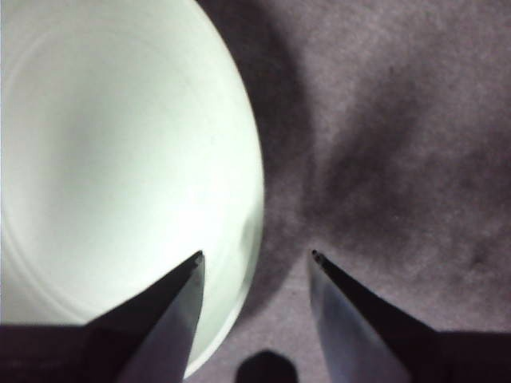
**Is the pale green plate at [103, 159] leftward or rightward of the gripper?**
Left, no doubt.

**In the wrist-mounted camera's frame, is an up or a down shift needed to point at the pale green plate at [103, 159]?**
Up, toward the pale green plate at [103, 159].

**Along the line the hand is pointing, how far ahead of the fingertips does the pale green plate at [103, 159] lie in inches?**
Roughly 2.2 inches ahead of the tips.

